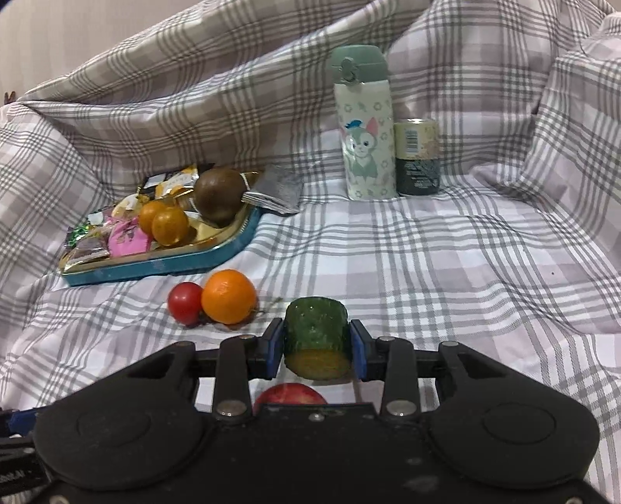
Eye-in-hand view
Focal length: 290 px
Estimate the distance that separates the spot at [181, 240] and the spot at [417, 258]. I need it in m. Just about 0.219 meters.
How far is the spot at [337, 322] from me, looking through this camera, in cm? 12.8 centimeters from the camera.
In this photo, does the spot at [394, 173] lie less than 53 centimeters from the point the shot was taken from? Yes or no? Yes.
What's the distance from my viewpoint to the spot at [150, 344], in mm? It's 196 millimeters away.
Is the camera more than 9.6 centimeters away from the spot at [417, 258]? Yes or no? Yes.
